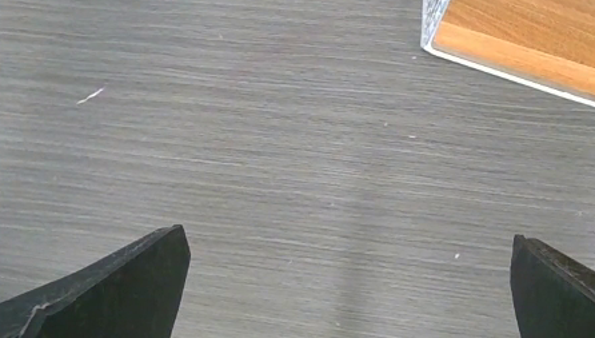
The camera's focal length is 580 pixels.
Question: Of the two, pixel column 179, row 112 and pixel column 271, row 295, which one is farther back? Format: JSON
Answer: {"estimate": "pixel column 179, row 112"}

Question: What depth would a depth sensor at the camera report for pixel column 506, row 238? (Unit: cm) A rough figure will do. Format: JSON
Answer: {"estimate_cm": 37}

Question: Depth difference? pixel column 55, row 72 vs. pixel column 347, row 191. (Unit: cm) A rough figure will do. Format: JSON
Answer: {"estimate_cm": 8}

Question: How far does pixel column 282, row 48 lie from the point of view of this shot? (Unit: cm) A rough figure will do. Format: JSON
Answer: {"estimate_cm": 46}

